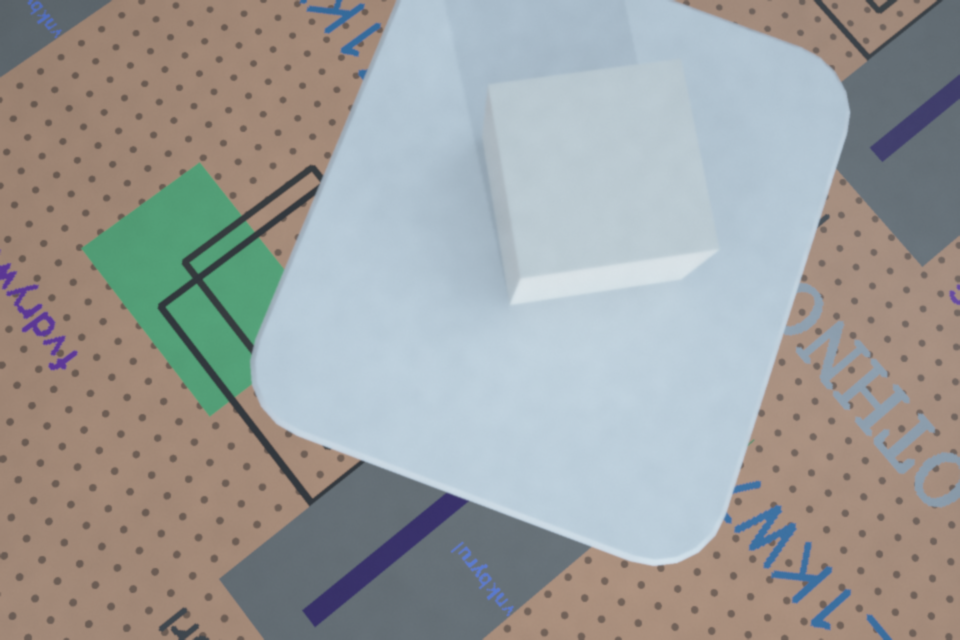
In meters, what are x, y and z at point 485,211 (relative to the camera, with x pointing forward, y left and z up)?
(0.153, -0.001, 0.018)

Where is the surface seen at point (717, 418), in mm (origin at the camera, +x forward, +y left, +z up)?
(149, -38, -16)

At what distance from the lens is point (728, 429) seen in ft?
0.488

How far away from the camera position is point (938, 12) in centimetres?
37.3

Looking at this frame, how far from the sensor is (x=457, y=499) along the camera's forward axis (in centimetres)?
33.6

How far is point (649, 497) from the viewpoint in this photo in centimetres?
14.7

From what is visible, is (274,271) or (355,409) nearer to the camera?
(355,409)

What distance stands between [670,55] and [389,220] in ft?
0.184

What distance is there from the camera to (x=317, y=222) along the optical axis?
15.1 centimetres

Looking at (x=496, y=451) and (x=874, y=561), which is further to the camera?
(x=874, y=561)

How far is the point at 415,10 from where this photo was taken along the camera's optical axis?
158 millimetres

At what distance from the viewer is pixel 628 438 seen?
0.148 m

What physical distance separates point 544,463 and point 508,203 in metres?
0.043

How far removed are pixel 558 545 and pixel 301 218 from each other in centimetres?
15.5

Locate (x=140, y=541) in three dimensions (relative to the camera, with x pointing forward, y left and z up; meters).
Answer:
(0.329, 0.121, -0.079)

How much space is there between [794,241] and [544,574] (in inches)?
8.25

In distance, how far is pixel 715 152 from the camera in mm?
156

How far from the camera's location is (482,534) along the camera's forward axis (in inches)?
13.16

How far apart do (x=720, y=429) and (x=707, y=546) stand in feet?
0.669

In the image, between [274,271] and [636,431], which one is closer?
[636,431]

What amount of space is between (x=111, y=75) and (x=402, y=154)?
0.817ft
